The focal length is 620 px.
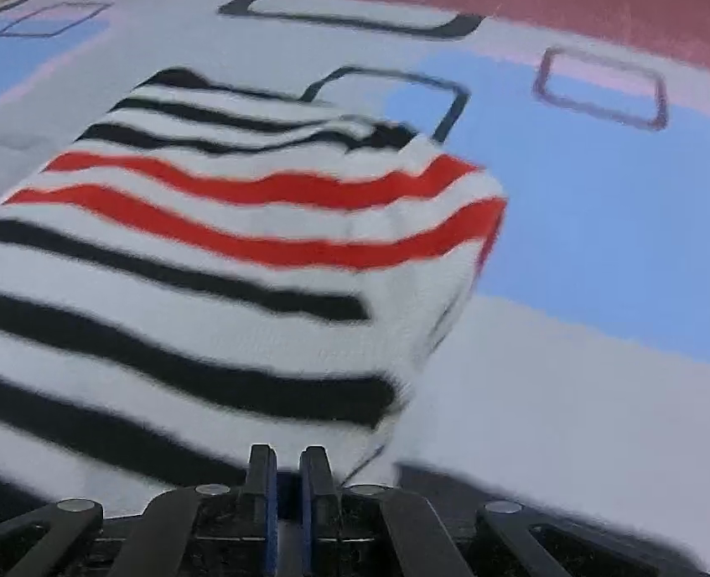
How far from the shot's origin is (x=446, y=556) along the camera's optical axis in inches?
2.98

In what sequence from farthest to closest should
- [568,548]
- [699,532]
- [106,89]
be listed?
1. [106,89]
2. [699,532]
3. [568,548]

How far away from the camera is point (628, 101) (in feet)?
1.325

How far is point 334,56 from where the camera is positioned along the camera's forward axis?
1.455ft

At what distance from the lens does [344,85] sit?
40.7 centimetres

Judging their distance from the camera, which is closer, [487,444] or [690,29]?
[487,444]

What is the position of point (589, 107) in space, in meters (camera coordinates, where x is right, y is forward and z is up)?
(0.162, 0.394, 0.123)

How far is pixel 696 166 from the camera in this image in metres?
0.344

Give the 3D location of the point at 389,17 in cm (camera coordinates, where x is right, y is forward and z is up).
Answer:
(3.4, 51.2, 23.7)

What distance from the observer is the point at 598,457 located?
0.201 meters

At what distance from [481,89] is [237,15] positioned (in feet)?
0.823

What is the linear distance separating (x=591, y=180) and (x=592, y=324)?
11.2cm

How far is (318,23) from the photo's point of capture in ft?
1.630

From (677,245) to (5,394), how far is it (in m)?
0.309

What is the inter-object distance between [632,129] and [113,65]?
0.385m

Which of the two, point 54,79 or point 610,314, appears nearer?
point 610,314

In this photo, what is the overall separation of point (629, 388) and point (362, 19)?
1.320 ft

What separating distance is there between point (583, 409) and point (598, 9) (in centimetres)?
135.5

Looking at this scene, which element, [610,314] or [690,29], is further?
[690,29]

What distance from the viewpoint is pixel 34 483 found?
181 mm

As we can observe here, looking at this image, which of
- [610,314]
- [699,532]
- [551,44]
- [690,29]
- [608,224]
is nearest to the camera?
[699,532]

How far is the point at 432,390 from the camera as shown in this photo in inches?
8.77

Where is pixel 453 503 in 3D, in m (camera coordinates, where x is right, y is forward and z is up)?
(0.032, 0.190, -0.068)
